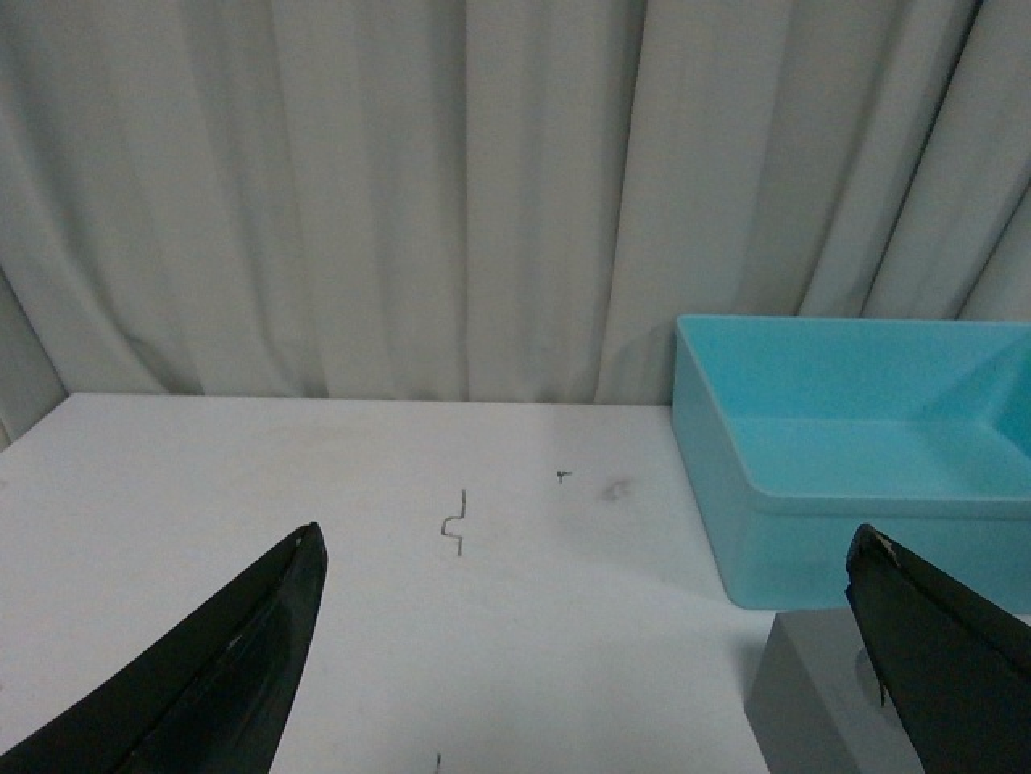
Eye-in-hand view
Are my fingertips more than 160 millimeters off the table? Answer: yep
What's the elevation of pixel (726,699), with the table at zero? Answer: 0 millimeters
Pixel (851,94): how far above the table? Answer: 272 millimeters
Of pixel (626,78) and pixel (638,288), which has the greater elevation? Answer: pixel (626,78)
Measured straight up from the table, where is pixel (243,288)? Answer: 120 millimeters
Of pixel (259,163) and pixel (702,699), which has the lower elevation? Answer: pixel (702,699)
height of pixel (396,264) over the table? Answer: 143 millimeters
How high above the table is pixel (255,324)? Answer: 84 millimeters
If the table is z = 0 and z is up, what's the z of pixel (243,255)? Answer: 149 millimeters
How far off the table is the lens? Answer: 331 millimeters
